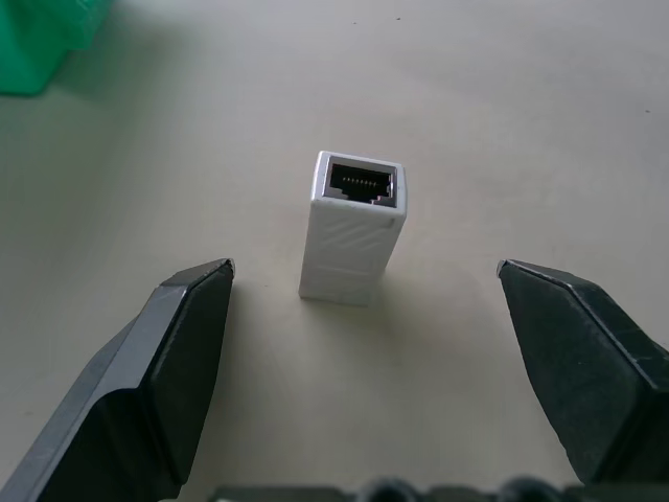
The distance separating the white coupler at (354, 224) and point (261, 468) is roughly 53 mm.
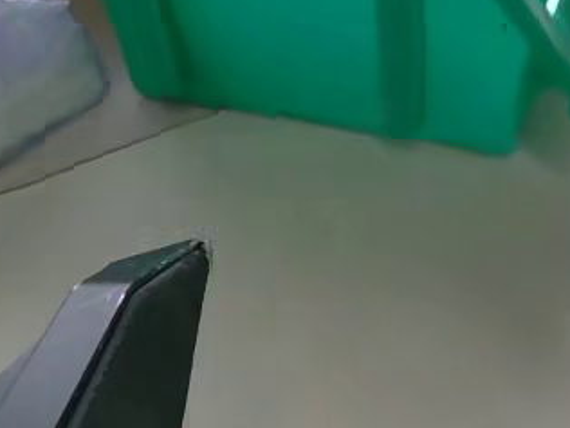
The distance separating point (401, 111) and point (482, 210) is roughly 42 mm.
